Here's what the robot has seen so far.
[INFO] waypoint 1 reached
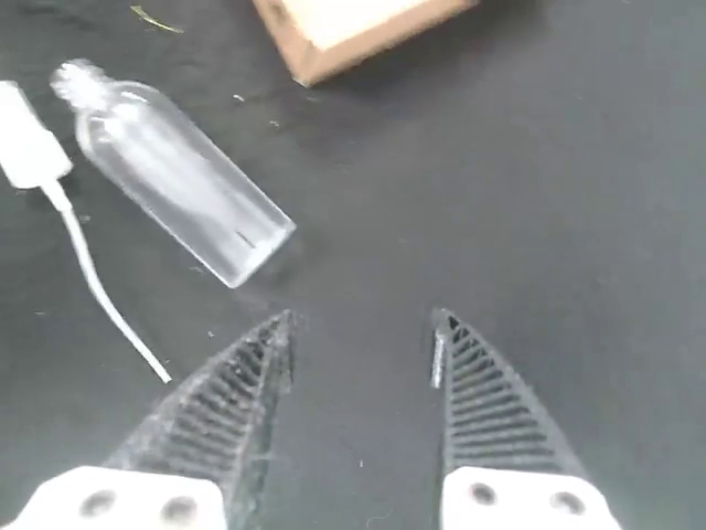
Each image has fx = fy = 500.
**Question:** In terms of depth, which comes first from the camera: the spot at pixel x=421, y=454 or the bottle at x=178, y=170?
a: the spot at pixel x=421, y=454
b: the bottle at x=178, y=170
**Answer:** b

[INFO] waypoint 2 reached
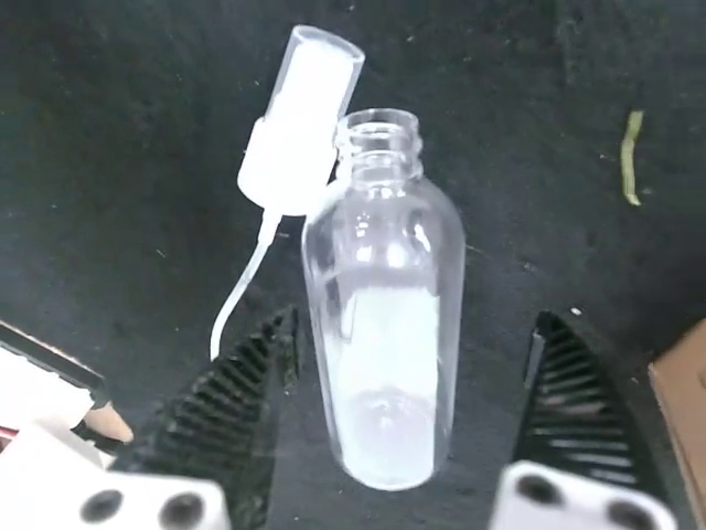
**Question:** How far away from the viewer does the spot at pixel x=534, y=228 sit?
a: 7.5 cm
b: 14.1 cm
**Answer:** b

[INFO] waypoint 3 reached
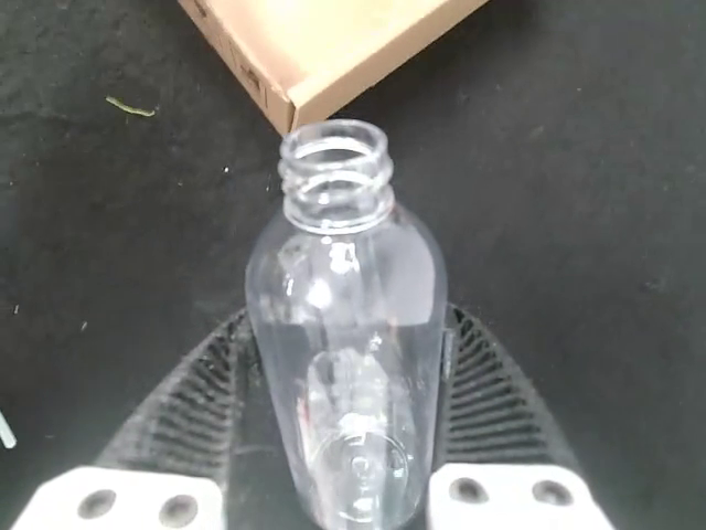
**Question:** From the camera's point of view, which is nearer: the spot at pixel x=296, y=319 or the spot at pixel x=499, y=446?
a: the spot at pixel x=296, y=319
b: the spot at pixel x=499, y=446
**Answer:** b

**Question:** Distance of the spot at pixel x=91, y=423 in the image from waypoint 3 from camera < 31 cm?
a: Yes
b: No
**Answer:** a

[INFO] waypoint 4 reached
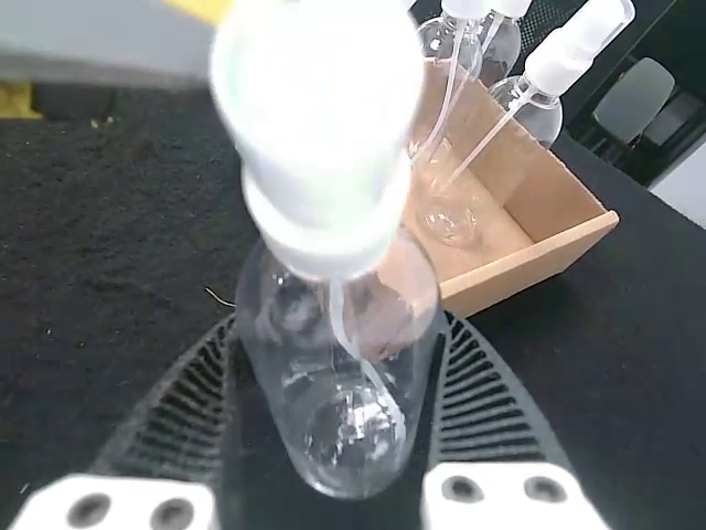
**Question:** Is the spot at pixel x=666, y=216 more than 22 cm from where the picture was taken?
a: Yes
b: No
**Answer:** a

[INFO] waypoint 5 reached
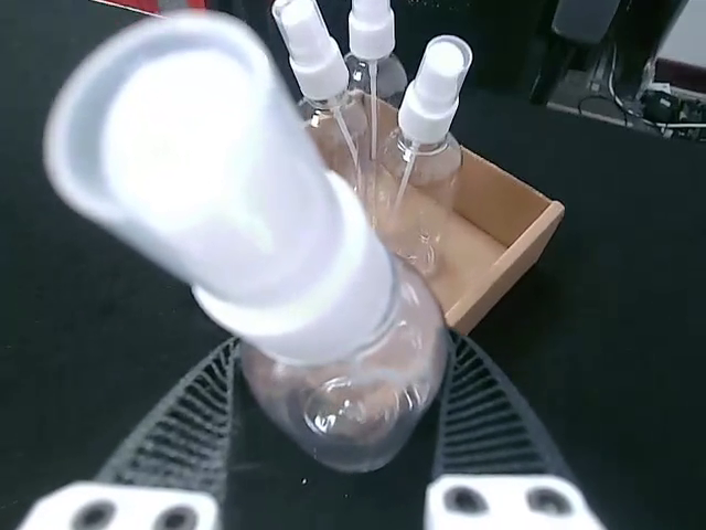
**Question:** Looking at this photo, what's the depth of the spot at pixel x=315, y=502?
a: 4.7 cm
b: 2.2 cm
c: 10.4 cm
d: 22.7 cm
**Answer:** d

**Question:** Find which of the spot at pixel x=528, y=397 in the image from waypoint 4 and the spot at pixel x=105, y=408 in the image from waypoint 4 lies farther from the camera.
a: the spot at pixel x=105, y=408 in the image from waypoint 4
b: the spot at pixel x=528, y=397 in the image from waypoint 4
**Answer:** a

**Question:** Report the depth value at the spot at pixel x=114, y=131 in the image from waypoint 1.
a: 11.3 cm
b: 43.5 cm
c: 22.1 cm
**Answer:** c

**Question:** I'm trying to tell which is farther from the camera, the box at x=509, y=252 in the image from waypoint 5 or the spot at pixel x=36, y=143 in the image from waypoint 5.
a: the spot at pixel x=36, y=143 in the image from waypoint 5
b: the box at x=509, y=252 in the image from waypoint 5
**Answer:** a

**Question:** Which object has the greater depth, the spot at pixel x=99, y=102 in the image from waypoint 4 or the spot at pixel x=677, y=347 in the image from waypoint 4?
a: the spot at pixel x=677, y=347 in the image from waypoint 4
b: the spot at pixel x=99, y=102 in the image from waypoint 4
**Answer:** a

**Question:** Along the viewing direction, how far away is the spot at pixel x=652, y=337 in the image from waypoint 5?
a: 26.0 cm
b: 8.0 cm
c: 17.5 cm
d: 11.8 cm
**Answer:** a

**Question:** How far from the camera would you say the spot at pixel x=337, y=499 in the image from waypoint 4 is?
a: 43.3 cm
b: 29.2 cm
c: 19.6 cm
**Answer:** c

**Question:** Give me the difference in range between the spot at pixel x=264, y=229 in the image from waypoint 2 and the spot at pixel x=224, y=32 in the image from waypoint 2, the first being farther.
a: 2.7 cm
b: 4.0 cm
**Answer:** a

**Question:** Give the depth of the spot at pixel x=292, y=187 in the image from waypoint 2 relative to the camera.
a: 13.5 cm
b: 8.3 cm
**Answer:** a

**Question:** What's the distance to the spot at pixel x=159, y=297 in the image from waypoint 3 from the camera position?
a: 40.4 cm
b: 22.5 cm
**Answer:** b

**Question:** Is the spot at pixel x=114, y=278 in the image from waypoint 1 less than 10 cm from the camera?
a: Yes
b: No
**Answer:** b

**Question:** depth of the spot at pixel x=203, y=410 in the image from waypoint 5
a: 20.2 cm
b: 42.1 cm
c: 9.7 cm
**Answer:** c

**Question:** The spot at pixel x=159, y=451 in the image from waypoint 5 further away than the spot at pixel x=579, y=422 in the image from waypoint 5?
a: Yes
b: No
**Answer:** b

